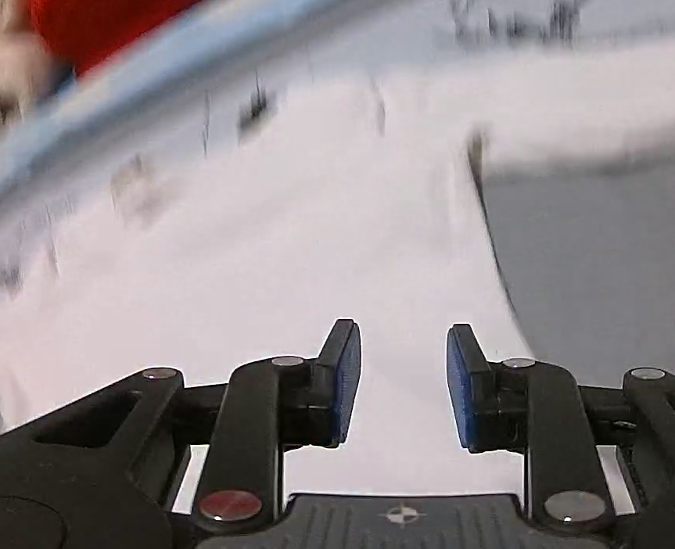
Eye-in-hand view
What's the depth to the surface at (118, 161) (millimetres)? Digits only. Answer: 667
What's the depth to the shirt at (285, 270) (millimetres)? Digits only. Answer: 418
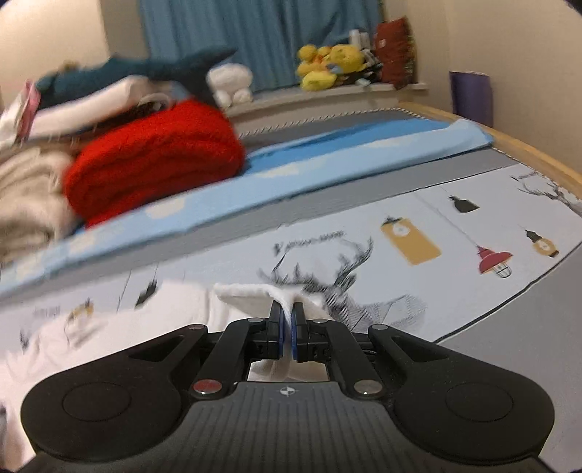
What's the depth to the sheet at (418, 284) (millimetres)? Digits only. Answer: 323
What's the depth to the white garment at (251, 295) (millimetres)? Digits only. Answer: 163
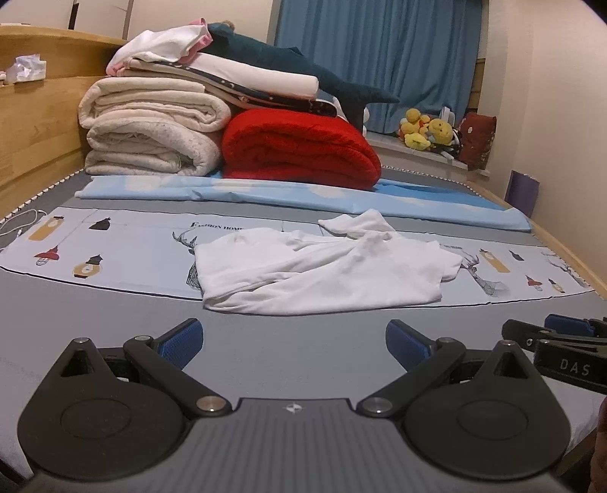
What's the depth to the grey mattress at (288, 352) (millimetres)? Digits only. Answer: 363
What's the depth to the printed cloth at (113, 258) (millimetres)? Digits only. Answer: 475
